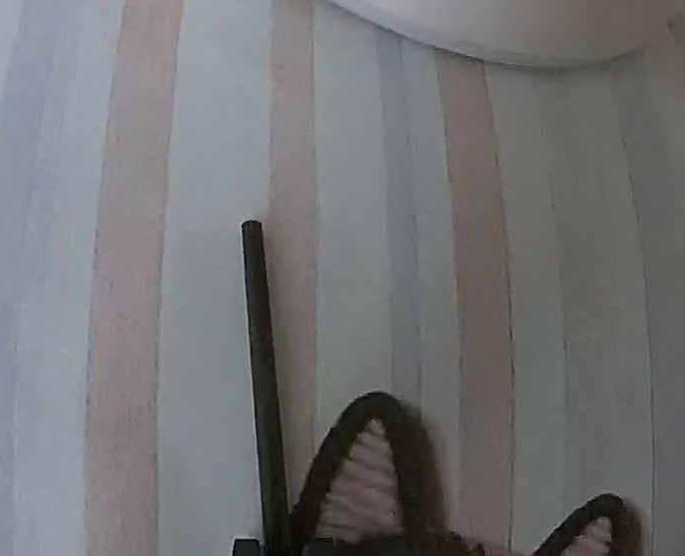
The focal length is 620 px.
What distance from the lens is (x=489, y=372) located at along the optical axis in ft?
0.489

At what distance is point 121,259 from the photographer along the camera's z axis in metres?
0.135

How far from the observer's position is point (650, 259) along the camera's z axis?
166mm

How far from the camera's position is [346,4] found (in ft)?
0.504

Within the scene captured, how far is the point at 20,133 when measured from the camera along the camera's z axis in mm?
135

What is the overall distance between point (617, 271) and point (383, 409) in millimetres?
79

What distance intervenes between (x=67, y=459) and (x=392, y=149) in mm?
108

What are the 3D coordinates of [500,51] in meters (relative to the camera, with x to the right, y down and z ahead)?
(0.043, -0.062, 0.156)

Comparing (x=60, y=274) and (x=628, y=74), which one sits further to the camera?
(x=628, y=74)

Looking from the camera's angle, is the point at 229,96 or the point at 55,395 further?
the point at 229,96

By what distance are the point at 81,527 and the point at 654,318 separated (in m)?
0.160

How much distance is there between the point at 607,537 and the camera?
0.145 m

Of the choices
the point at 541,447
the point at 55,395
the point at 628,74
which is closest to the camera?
the point at 55,395

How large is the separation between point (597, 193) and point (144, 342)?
0.421 ft

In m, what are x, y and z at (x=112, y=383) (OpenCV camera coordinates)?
(-0.051, 0.023, 0.129)

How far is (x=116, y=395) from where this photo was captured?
5.05 inches

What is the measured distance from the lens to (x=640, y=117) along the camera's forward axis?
0.175 m

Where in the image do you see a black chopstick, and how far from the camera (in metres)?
(264, 399), 0.133 metres
